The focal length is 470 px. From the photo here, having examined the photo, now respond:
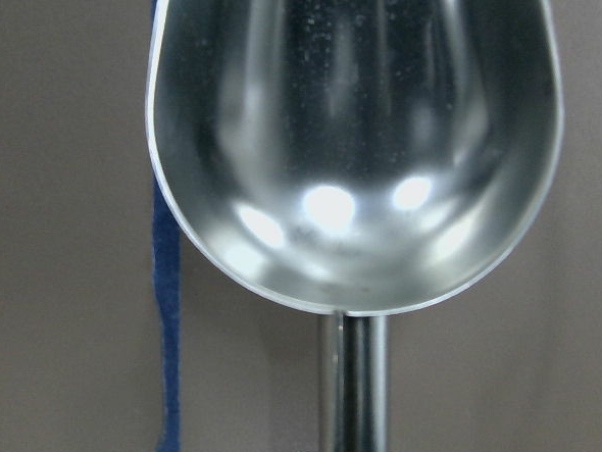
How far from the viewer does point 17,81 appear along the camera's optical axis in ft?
0.53

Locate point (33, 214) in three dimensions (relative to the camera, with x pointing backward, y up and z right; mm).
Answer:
(-168, 4, -95)

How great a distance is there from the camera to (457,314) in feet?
0.63

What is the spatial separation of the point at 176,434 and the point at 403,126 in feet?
0.48

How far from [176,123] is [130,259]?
7.0 cm

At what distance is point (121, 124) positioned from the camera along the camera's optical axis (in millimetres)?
166

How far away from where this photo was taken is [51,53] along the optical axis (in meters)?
0.16

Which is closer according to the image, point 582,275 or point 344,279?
point 344,279

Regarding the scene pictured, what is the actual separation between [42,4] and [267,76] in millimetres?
86

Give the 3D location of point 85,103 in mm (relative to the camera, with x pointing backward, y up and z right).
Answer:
(-164, 42, -74)

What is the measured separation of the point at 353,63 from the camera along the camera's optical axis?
0.13 meters

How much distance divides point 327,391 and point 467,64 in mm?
96

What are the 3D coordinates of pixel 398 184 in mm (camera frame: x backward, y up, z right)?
(-133, 12, 28)

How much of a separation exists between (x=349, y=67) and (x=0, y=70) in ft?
0.39

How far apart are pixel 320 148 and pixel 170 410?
0.396 feet

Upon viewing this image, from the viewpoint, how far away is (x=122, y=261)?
0.570 feet

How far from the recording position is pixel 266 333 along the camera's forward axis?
0.602 feet

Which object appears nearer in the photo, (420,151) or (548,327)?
(420,151)

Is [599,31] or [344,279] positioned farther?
[599,31]

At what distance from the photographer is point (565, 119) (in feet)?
0.60

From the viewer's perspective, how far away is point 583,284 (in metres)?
0.20
